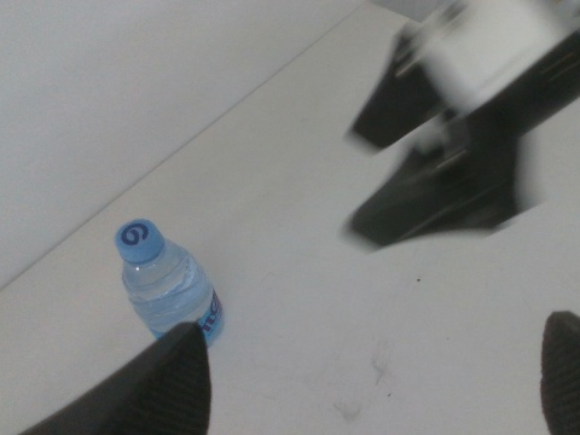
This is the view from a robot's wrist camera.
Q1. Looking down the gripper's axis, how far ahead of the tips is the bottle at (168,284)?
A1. About 29.1 centimeters.

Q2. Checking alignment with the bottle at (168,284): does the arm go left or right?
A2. Confirmed: left.

